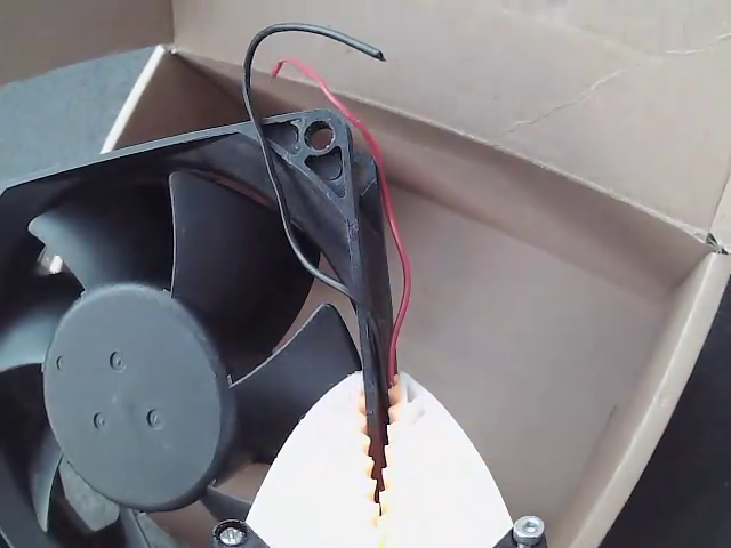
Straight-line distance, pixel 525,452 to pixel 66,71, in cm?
roughly 33.6cm

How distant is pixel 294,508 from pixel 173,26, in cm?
roughly 14.7cm

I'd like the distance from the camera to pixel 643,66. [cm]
roughly 11.1cm

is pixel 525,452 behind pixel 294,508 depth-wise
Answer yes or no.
yes

